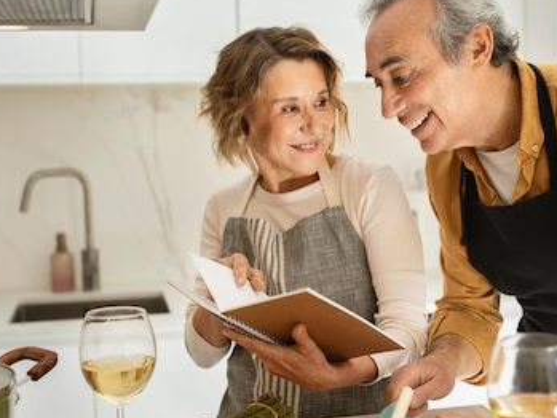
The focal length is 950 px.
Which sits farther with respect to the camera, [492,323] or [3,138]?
[3,138]

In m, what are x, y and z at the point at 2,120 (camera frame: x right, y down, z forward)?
(-1.00, -0.32, 3.48)

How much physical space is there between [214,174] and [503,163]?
1.85 metres

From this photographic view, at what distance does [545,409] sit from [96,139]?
8.88 feet

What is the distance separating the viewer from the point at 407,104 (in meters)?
1.75

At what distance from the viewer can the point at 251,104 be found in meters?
2.01

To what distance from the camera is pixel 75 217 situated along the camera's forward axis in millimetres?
3519

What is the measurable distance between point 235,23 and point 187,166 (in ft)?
2.18

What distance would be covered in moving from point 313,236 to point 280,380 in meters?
0.30

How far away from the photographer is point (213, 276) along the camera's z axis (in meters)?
1.57

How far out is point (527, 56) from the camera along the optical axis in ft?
10.4

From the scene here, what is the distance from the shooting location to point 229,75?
205cm

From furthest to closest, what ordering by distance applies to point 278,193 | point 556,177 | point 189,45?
point 189,45 > point 278,193 > point 556,177

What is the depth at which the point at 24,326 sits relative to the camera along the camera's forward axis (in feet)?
9.32

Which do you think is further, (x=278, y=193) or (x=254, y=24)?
(x=254, y=24)

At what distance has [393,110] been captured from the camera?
1768 millimetres

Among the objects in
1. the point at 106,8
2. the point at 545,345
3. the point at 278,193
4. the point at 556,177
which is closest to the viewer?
the point at 545,345

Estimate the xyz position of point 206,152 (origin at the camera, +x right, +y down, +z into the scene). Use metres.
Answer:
(-0.27, -0.21, 3.56)

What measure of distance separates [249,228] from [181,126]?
5.23ft

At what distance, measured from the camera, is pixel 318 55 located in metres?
2.03

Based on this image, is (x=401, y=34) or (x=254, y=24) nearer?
(x=401, y=34)

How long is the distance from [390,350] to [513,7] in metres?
2.03

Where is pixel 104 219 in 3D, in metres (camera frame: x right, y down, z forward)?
(-0.64, 0.04, 3.53)
